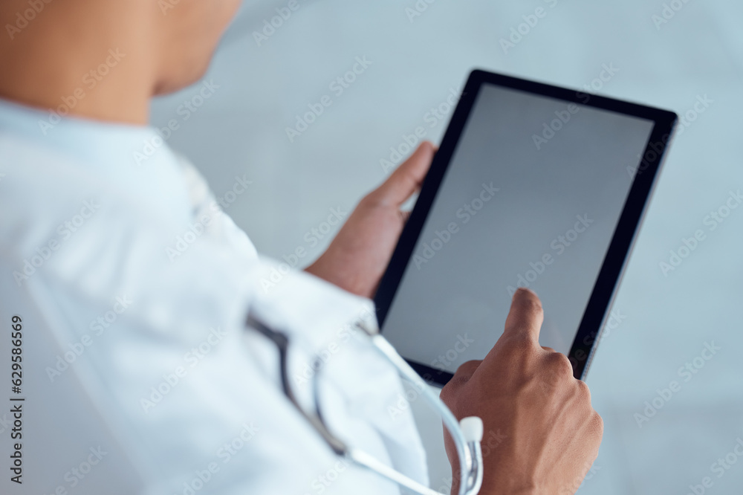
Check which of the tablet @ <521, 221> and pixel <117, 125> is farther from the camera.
Looks like the tablet @ <521, 221>.
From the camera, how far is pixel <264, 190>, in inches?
34.5 inches.
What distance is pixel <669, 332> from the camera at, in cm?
Somewhere near 75.8 centimetres.
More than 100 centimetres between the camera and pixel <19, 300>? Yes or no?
No
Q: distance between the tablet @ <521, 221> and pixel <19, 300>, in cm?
Close to 38.8 centimetres.
